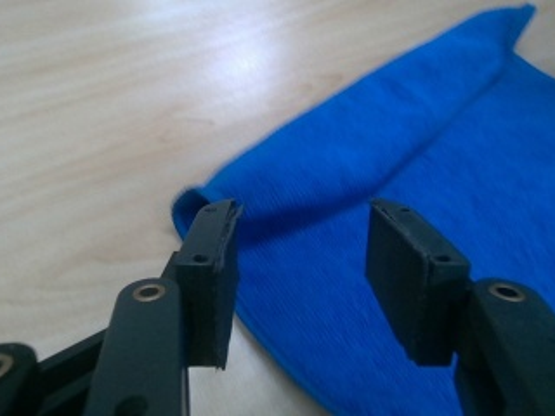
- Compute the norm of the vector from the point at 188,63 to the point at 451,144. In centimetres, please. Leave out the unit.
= 17.2
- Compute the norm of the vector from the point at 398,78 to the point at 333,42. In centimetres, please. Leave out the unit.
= 6.5
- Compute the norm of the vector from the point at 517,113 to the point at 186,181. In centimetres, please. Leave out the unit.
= 22.3
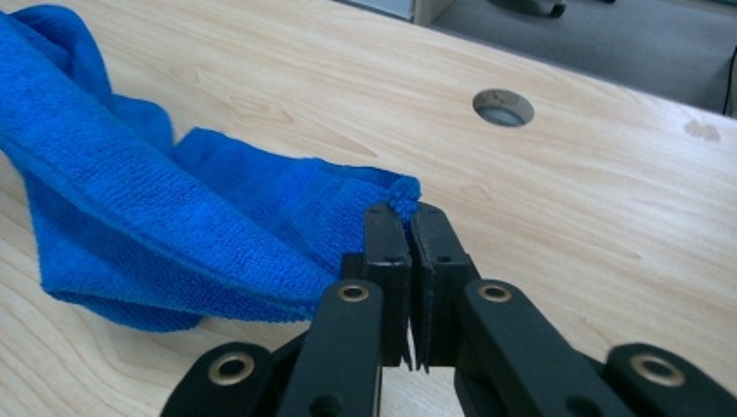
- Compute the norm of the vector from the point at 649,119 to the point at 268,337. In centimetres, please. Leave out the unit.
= 32.8
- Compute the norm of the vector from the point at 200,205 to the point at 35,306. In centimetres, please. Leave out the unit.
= 14.3
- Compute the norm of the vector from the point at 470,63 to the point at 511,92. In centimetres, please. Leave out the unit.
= 5.2
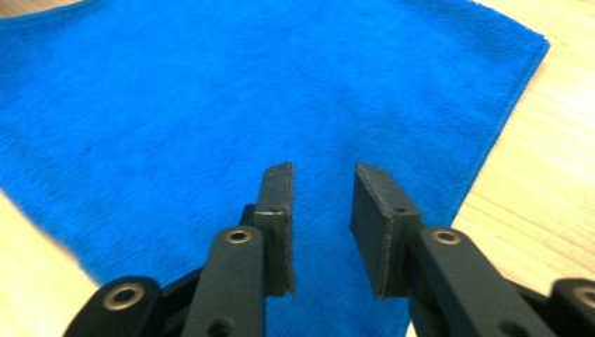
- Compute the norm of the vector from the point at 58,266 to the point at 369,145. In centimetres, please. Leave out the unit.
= 16.2
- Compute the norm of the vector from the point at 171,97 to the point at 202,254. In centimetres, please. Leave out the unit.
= 10.0
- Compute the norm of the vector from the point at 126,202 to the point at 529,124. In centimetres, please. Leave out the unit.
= 22.8
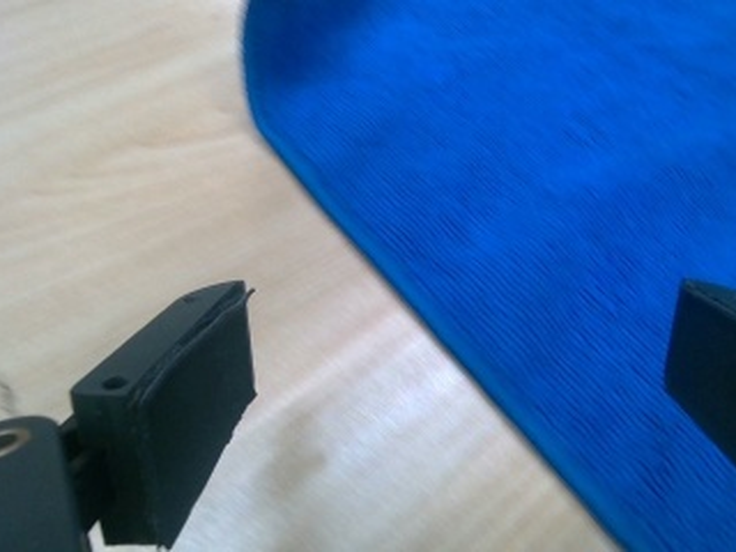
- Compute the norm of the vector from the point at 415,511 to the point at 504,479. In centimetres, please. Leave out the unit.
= 2.4
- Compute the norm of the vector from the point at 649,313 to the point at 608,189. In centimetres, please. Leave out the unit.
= 4.5
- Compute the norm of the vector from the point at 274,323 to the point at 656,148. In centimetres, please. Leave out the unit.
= 14.4
